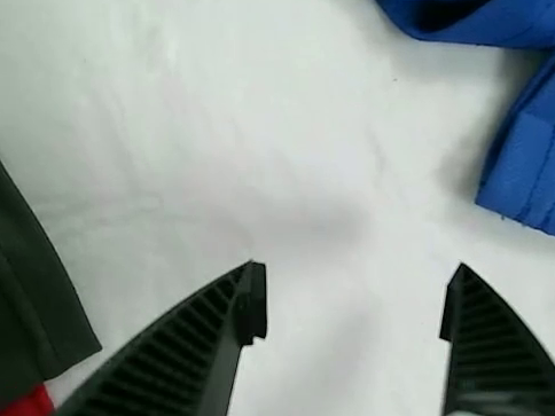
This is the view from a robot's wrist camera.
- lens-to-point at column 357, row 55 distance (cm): 15.4
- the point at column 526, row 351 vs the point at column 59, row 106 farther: point at column 59, row 106
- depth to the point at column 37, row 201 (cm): 17.5
